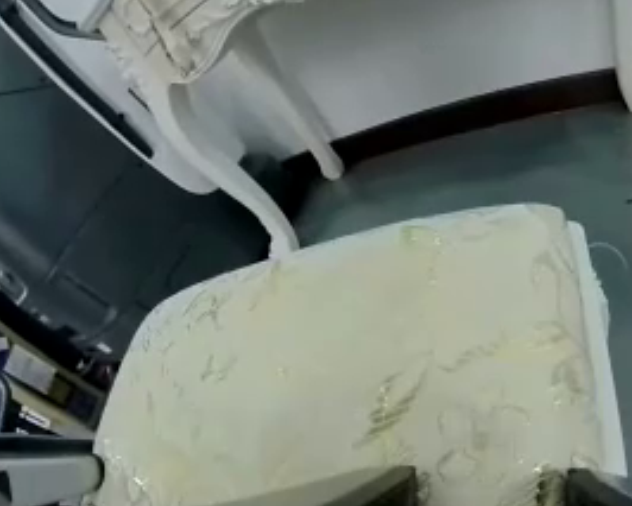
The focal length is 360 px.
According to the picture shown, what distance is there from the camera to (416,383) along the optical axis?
107 mm

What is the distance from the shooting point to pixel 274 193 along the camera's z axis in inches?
48.93

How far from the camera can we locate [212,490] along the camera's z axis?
0.473ft

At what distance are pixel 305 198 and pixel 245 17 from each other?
2.456 feet

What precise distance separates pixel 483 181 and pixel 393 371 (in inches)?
32.70

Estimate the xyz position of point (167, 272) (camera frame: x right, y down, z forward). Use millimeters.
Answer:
(-367, 40, 954)

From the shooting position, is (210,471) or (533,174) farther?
(533,174)

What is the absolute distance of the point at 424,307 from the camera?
12.1 centimetres

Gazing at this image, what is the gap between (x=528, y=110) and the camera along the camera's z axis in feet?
2.862

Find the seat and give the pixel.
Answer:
[355, 357]

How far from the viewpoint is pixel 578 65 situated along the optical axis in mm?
720

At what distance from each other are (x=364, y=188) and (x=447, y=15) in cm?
53.9

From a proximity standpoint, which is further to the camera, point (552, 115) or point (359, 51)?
point (359, 51)

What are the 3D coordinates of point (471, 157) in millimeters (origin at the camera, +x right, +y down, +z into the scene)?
(399, -271, 912)

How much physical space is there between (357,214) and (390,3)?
566 millimetres

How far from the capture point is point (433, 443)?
95mm

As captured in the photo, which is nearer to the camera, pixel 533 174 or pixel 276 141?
pixel 533 174

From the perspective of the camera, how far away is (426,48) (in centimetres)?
89.8
